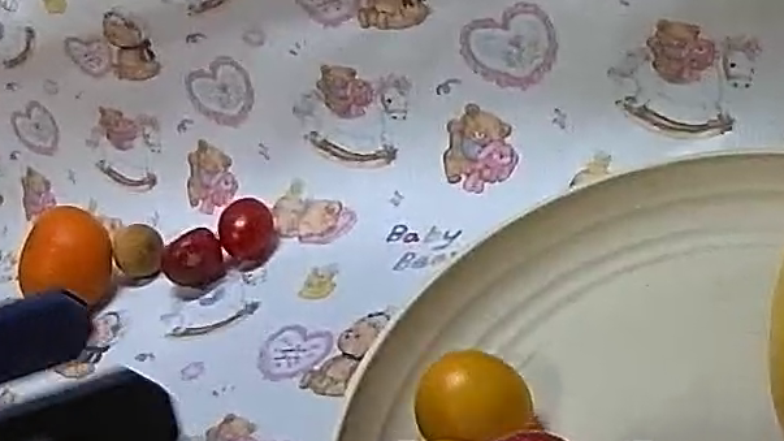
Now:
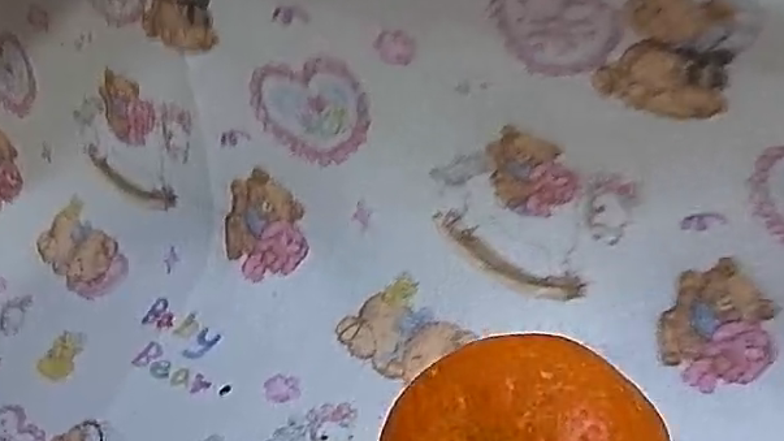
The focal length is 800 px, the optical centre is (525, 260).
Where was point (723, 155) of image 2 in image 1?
[172, 88]
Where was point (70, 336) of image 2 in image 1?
out of view
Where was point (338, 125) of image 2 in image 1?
[48, 132]
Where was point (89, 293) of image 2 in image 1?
out of view
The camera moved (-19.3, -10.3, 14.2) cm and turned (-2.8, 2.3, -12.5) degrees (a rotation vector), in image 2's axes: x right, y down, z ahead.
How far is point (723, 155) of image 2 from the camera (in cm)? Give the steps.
In image 1: (172, 88)
Lens distortion: too large to triangulate
Depth by eye ≈ 17.4 cm
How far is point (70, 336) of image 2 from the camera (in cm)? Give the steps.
In image 1: out of view, so can't triangulate
Depth by eye ≈ 22.2 cm
